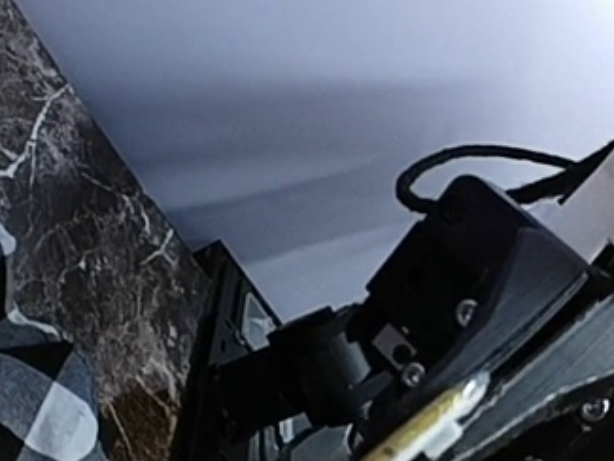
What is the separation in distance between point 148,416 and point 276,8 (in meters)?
0.384

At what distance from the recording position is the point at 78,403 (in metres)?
0.311

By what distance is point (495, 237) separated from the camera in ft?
0.530

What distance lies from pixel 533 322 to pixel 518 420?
2.5cm

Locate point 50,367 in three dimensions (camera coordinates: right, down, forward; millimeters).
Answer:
(-132, 72, 312)

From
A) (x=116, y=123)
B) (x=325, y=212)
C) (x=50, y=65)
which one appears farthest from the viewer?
(x=325, y=212)

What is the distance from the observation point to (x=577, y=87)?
62.6 cm

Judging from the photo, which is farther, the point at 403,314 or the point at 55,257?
the point at 55,257

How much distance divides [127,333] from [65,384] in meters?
0.149

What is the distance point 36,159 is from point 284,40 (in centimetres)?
27.2

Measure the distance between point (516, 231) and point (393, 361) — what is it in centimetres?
5.5

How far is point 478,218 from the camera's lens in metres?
0.165

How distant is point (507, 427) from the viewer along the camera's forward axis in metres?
0.102

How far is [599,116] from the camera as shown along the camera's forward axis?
25.25 inches

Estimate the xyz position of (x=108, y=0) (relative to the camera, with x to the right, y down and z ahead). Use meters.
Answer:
(-0.192, -0.220, 0.581)

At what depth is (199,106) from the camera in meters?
0.636

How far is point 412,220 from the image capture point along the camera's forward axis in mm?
701

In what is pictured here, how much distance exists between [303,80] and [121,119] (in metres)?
0.190

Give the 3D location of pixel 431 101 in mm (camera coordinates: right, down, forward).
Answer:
(126, -129, 635)

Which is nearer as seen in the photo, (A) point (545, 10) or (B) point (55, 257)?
(B) point (55, 257)

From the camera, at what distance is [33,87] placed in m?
0.481

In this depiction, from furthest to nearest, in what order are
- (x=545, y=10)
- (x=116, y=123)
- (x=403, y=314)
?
(x=116, y=123)
(x=545, y=10)
(x=403, y=314)
